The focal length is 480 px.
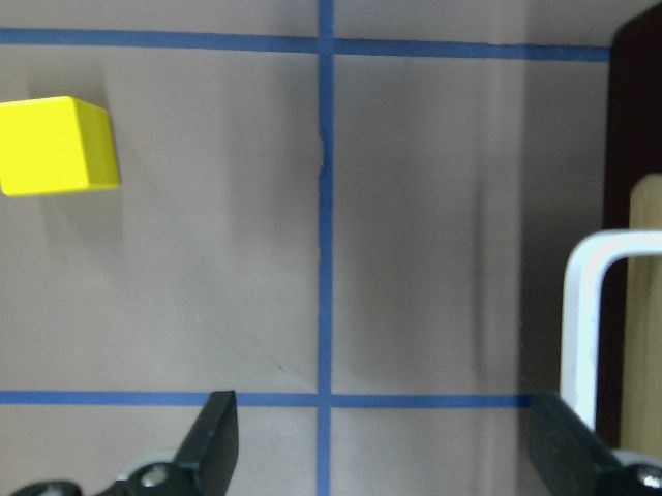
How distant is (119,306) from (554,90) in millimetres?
340

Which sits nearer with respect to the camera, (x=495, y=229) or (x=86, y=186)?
(x=86, y=186)

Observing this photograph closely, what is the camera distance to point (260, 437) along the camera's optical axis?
14.06 inches

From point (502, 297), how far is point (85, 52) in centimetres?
32.9

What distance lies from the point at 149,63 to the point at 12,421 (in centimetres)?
27.3

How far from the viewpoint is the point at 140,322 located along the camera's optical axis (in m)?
0.34

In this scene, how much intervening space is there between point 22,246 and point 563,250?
38.0 centimetres

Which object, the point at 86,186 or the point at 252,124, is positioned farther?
the point at 252,124

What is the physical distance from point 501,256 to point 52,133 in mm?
297

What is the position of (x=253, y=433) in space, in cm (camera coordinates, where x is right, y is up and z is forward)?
(-6.3, -13.8, 35.6)

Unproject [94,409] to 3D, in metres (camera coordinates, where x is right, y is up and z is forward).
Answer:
(-0.178, -0.118, 0.350)

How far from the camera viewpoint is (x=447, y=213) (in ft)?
1.12

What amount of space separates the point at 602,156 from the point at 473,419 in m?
0.21

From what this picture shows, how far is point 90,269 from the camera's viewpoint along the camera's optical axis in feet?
1.11

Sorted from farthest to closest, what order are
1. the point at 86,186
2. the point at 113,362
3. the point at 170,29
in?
the point at 113,362, the point at 170,29, the point at 86,186

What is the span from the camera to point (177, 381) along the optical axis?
0.35m

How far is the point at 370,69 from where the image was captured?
0.33 metres

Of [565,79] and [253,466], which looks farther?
[253,466]

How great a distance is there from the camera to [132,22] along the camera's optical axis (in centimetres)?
31.4

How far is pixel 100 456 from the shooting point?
35.5cm

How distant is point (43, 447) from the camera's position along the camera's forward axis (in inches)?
13.87

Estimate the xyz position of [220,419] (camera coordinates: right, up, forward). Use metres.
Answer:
(-0.030, -0.044, 0.123)

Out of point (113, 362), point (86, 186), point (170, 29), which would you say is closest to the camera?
point (86, 186)
